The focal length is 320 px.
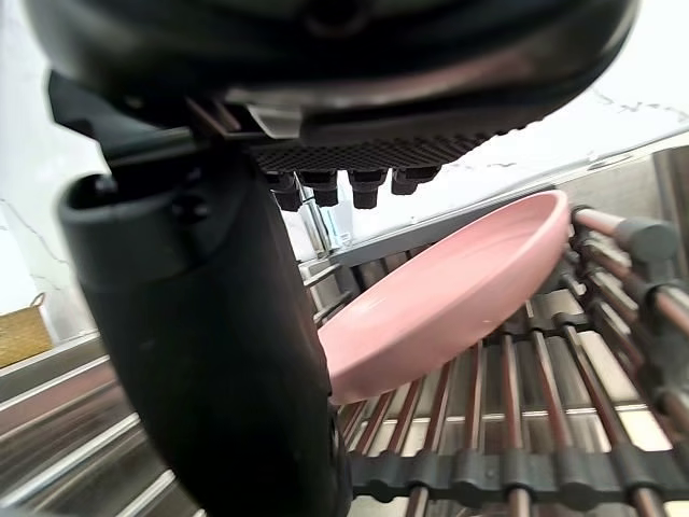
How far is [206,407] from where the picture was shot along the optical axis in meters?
0.06

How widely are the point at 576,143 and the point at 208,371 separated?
0.44m

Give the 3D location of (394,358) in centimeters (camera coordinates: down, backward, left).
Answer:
(3.5, -12.2, -1.7)

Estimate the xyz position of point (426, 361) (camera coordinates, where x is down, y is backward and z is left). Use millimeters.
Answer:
(37, -122, -29)

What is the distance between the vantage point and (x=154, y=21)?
0.125 feet

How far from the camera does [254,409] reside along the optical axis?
0.197ft

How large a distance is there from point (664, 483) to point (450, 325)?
6.4cm

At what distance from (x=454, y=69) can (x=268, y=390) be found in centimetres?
6.0

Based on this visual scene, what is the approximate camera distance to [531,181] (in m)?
0.39

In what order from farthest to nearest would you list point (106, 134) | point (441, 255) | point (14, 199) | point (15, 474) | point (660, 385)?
1. point (14, 199)
2. point (441, 255)
3. point (15, 474)
4. point (660, 385)
5. point (106, 134)

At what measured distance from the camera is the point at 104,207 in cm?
4.7

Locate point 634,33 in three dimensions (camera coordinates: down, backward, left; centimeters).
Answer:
(-23.7, -32.6, -29.4)

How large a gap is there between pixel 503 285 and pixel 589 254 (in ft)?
0.20

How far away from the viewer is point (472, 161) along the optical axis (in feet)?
1.35

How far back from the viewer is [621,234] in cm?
11.1

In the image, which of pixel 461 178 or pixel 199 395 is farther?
pixel 461 178

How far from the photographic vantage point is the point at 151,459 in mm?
163

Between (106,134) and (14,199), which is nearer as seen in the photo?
(106,134)

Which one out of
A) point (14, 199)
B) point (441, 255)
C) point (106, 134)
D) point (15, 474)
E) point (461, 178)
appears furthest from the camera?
point (14, 199)

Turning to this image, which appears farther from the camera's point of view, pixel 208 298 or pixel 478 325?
pixel 478 325

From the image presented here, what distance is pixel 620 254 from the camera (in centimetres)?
12.2

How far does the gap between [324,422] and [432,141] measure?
0.07 meters

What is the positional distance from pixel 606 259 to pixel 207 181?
0.476 ft
